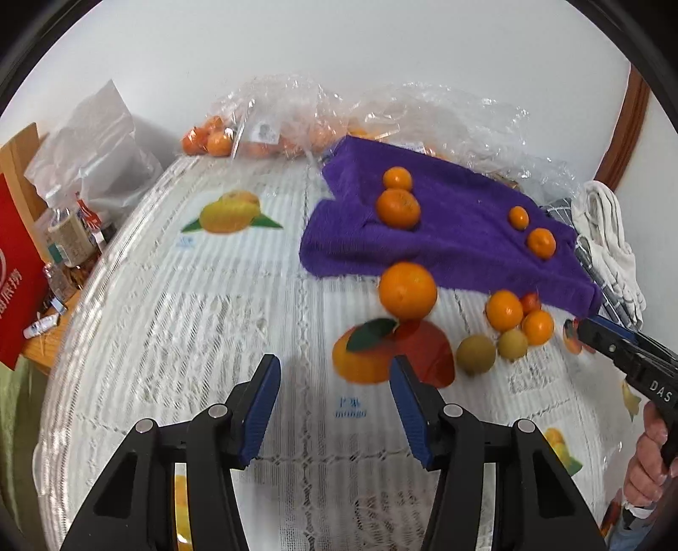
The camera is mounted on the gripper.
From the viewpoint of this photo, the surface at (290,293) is 171 millimetres away.
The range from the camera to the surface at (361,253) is 171 millimetres.
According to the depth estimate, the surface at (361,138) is 292 millimetres from the camera.
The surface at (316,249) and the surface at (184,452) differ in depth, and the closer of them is the surface at (184,452).
